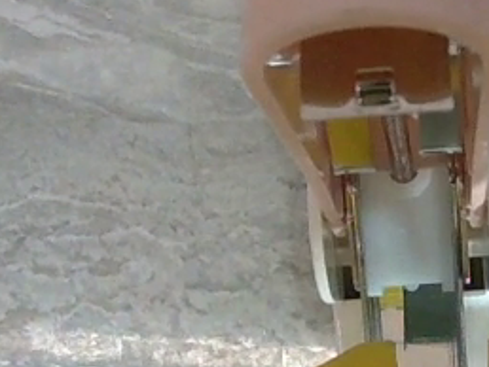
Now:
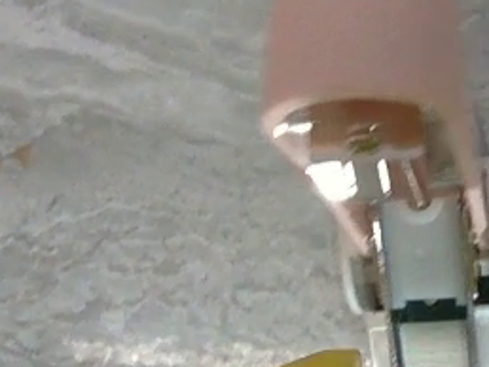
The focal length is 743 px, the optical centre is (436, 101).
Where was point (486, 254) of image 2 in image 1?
[481, 232]
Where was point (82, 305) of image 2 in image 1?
[1, 315]
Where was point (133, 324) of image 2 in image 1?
[65, 334]
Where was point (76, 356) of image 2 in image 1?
out of view
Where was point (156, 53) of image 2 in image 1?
[87, 15]
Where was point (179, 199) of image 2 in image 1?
[118, 187]
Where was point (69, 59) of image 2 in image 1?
out of view
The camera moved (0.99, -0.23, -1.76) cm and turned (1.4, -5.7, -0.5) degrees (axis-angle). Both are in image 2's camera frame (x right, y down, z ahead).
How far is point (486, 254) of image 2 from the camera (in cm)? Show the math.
Same point in image 1: (481, 232)
Lens distortion: small
Corrected for the turn = (481, 232) rotated by (-1.4, 5.7, 0.5) degrees = (555, 253)
Disparity in x = 555 − 486 = 69 px
Pixels from centre = 555 − 436 = 119 px
Depth = (focal length × move right − pixels from centre × move ahead) ÷ disparity = (743 × 0.99 − 119 × (-1.76)) ÷ 69 = (735.57 − (-209.44)) ÷ 69 = 945.01 ÷ 69 = 13.7 cm
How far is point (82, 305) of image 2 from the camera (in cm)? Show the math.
Same point in image 1: (1, 315)
Lens distortion: too large to triangulate
Depth by eye ≈ 15.2 cm
